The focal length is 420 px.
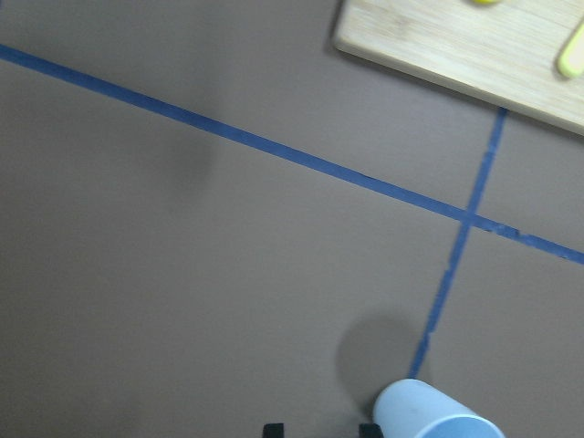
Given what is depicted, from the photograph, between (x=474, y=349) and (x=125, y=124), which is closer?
(x=125, y=124)

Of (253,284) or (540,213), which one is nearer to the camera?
(253,284)

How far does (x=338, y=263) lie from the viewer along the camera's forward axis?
345mm

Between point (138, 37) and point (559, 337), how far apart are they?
1.412ft

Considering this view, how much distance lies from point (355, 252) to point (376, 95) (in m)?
0.128

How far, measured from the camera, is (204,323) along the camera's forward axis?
0.332 m

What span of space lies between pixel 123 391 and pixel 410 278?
24.4cm

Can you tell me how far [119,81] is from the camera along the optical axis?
0.315 meters

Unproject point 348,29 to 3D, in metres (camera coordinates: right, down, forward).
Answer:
(0.042, -0.146, 0.323)

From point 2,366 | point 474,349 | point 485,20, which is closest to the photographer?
point 2,366

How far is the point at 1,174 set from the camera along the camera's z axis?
0.306m

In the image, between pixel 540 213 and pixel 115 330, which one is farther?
pixel 540 213

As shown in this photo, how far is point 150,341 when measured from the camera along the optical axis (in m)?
0.327

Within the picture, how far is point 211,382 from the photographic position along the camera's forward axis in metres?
0.335

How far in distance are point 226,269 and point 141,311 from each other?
0.071m

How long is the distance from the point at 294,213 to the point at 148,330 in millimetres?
144

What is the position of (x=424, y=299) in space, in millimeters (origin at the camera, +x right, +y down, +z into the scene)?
(111, 66, 357)

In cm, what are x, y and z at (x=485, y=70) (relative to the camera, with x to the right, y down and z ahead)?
(15.5, -12.1, 34.0)

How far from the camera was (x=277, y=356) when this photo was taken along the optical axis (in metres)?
0.342

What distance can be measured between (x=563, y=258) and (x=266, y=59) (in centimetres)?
30.6

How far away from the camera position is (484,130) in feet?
1.169

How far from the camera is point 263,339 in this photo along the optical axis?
33.9 centimetres

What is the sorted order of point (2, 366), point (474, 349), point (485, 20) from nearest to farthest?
point (2, 366)
point (485, 20)
point (474, 349)
